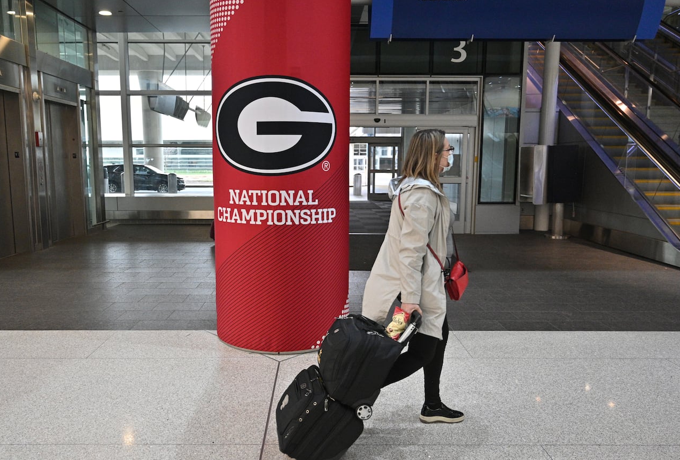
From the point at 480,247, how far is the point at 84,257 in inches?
264

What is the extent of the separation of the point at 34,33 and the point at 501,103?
891 centimetres

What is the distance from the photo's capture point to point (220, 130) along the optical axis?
4.09 meters

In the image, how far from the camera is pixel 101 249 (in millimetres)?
9283

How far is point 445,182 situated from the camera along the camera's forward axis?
11.6 m

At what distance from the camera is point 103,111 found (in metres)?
13.3

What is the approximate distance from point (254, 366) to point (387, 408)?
3.66 ft

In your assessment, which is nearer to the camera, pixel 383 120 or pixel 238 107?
pixel 238 107

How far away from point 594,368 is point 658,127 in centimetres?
790

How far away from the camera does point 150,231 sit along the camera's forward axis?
1174cm

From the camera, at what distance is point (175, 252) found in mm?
9075

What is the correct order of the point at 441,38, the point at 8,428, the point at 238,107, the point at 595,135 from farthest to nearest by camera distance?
the point at 595,135, the point at 441,38, the point at 238,107, the point at 8,428

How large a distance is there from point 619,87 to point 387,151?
10.2 meters

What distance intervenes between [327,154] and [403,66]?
8035 mm

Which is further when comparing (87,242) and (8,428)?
(87,242)

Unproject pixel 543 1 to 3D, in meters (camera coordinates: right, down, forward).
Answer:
(2.51, -2.81, 6.83)

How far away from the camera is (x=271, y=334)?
4158 millimetres

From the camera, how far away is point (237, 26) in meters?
3.94

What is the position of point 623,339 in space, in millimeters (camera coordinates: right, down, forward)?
(2416, 938, 4707)

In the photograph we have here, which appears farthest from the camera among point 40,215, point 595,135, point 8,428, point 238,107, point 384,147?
point 384,147

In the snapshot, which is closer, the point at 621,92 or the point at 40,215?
the point at 40,215

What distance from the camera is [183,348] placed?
4335 millimetres

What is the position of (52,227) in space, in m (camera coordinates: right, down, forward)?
(-5.35, -0.04, 9.95)
